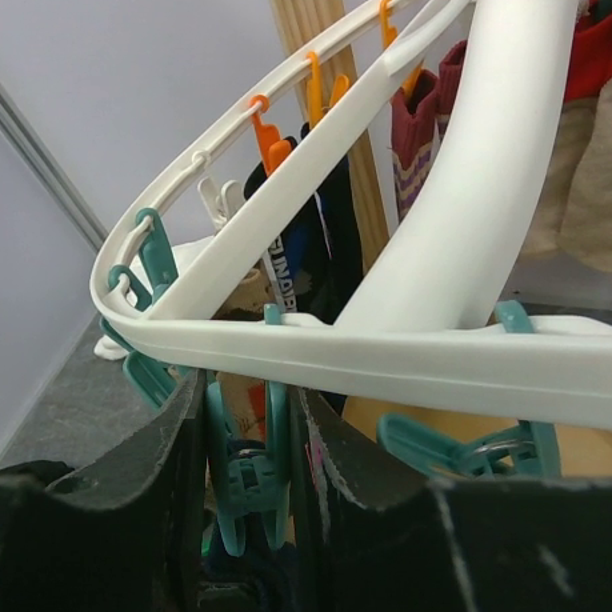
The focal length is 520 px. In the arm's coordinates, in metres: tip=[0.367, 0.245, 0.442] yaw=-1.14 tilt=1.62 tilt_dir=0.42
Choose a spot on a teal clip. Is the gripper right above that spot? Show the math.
Teal clip: pixel (252, 484)
Where the gripper would land: (249, 384)
Offset right in the picture ≈ -0.002 m
Offset up in the picture ≈ -0.026 m
Picture right, in the arm's axes = (cos(yaw), sin(yaw)) = (cos(-1.14), sin(-1.14)) = (0.418, -0.909)
Picture up, in the arm's axes = (-sin(yaw), cos(yaw)) = (0.909, 0.418)
Move = offset right × picture right + offset up × picture up = -0.002 × (0.418, -0.909) + (-0.026) × (0.909, 0.418) = (-0.024, -0.009) m
New position = tip + move = (0.367, 0.245) + (-0.024, -0.009) = (0.343, 0.236) m
Length of the move = √((-0.024)² + (-0.009)²) = 0.026 m
Lined up (within 0.02 m)? 0.026 ≥ 0.02, so no
